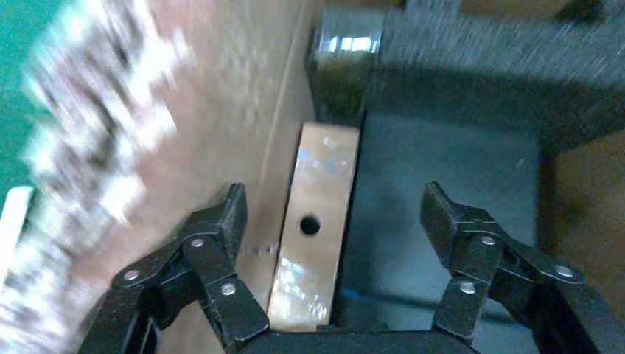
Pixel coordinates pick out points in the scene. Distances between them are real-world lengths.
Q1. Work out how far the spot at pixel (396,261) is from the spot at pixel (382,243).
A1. Measured in 3D, the distance from the spot at pixel (396,261) to the spot at pixel (382,243) is 1.9 centimetres.

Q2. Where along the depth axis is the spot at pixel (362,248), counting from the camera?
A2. Relative to the camera, the spot at pixel (362,248) sits at a depth of 27.6 centimetres.

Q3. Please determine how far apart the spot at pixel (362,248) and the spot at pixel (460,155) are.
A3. The 3D distance between the spot at pixel (362,248) and the spot at pixel (460,155) comes to 11.9 centimetres.

